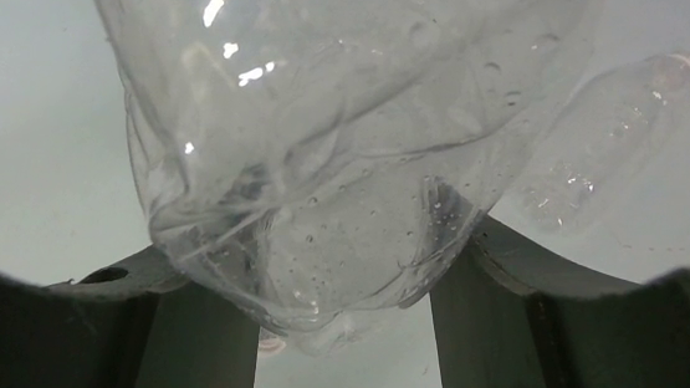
What's the bottle at <623, 116>'s width? No need to be exact.
3 inches.

Tell me how far into the scene the bottle at <623, 116> sits, measured from the camera. No need to be exact.
17 inches.

